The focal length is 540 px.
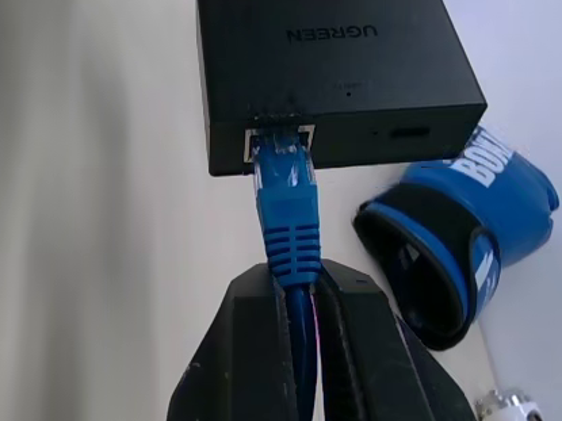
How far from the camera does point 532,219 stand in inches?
20.45

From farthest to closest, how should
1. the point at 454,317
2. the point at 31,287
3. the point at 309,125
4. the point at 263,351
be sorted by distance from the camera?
the point at 454,317, the point at 31,287, the point at 309,125, the point at 263,351

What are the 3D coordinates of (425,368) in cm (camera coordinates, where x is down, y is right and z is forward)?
(2.0, 1.9, 6.9)

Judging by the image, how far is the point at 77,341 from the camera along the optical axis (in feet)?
0.620

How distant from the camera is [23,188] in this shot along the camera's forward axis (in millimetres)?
193

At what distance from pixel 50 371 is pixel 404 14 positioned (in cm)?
15.4

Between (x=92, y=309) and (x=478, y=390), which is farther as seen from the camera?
(x=478, y=390)

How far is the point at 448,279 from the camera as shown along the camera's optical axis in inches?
16.25

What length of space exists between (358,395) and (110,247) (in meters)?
0.175

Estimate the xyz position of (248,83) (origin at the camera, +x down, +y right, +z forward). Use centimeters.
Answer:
(-2.5, -0.6, 10.7)

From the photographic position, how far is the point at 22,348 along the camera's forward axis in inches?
6.67

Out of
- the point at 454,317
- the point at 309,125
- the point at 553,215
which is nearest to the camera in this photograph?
the point at 309,125

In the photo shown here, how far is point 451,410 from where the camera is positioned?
64 millimetres

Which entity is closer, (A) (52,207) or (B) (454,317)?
(A) (52,207)

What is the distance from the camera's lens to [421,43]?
0.117 m

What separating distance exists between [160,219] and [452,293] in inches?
10.09

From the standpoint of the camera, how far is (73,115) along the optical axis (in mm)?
228

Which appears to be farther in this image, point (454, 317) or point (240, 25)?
point (454, 317)

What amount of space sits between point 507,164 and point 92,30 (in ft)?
1.336

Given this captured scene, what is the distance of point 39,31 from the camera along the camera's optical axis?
22.9 cm

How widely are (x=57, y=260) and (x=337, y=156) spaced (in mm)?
127

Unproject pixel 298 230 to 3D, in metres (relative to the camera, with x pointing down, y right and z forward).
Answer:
(0.004, 0.003, 0.096)

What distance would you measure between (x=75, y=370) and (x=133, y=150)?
0.110 m
